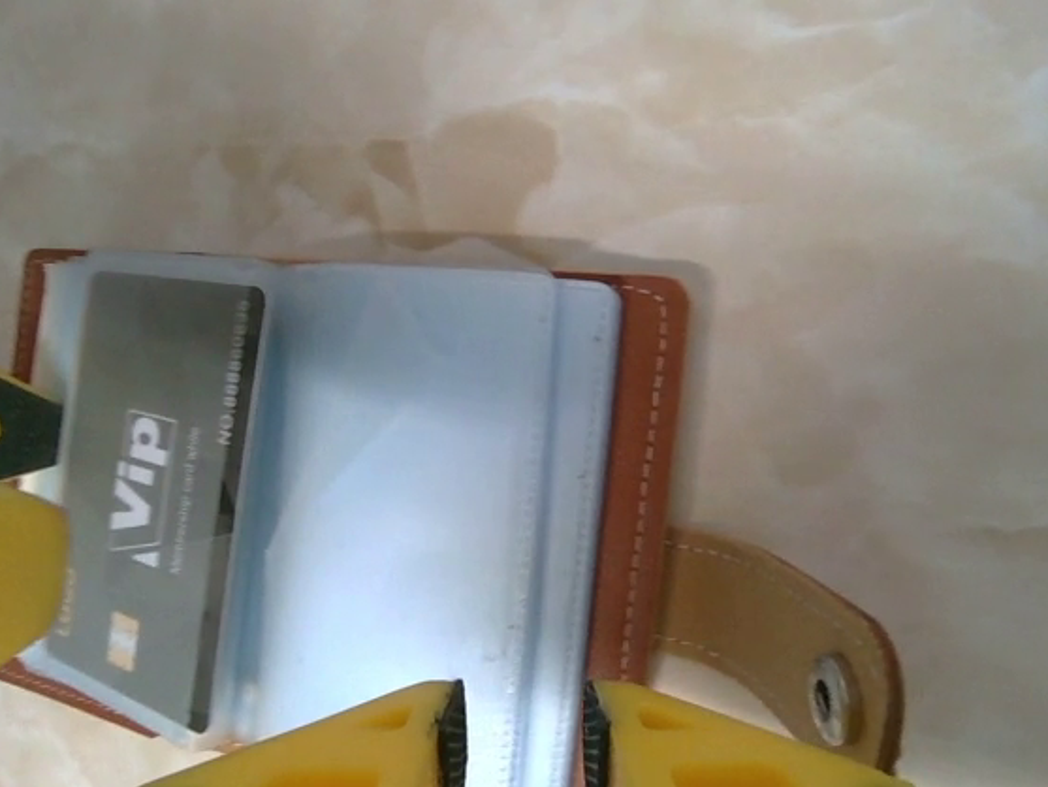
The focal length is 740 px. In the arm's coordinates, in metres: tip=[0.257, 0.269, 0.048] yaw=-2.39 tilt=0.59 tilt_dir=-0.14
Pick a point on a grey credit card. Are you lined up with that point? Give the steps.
Grey credit card: pixel (168, 358)
Spot straight below the gripper: (592, 656)
Error right in the picture ~ -0.087 m
Error up in the picture ~ 0.052 m
Picture right, in the arm's axes = (cos(yaw), sin(yaw)) = (cos(-2.39), sin(-2.39)) = (-0.731, -0.683)
Picture up, in the arm's axes = (-sin(yaw), cos(yaw)) = (0.683, -0.731)
Move = error right * picture right + error up * picture up = -0.087 * (-0.731, -0.683) + 0.052 * (0.683, -0.731) = (0.099, 0.021) m
New position = tip + move = (0.257, 0.269) + (0.099, 0.021) = (0.356, 0.290) m
Distance to move = sqrt(0.099**2 + 0.021**2) = 0.101 m
Lined up (within 0.02 m)? 0.101 >= 0.02, so no
